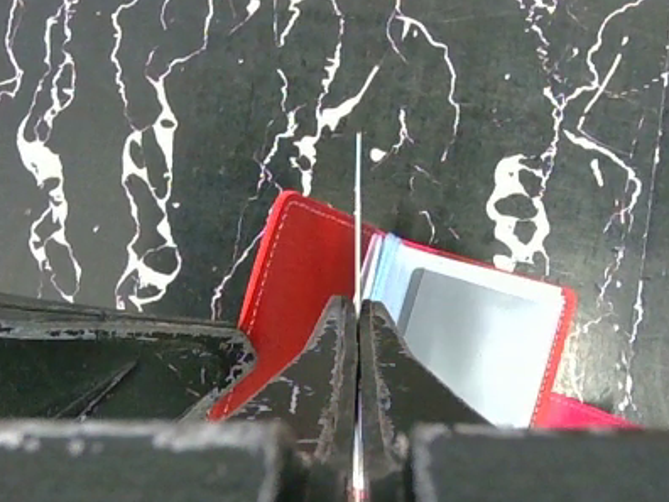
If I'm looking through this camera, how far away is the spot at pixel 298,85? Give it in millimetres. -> 291 millimetres or so.
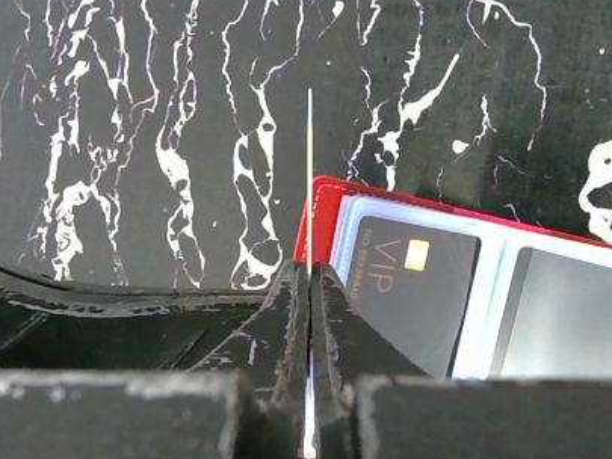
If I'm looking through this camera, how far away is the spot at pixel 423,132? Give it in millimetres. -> 251 millimetres or so.
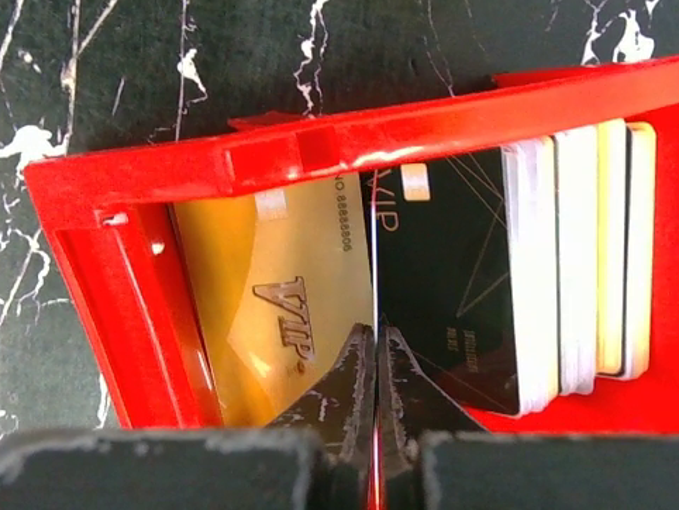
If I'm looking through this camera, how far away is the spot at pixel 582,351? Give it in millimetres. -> 171 millimetres or so.
